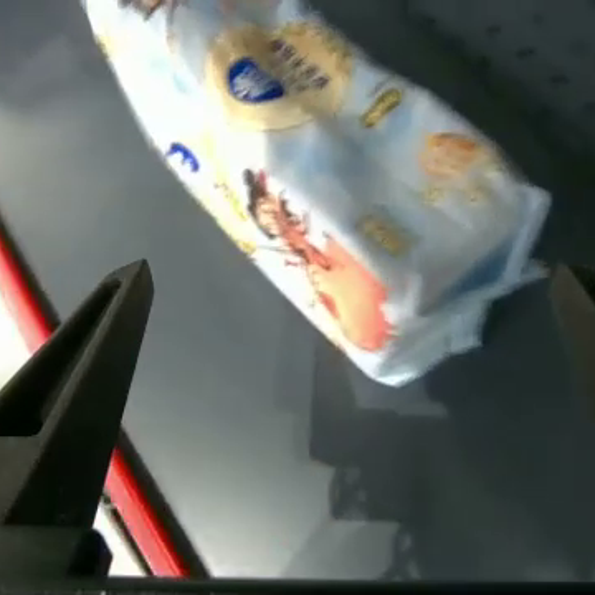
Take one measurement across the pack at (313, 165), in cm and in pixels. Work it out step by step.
Physical span ≈ 10.4 cm
Opposite edges: (228, 235), (414, 84)
Span in pixels = √((414 - 228)² + (235 - 84)²) = 240 px
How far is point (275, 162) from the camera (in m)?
0.196
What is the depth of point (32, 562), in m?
0.066
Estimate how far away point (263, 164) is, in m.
0.198
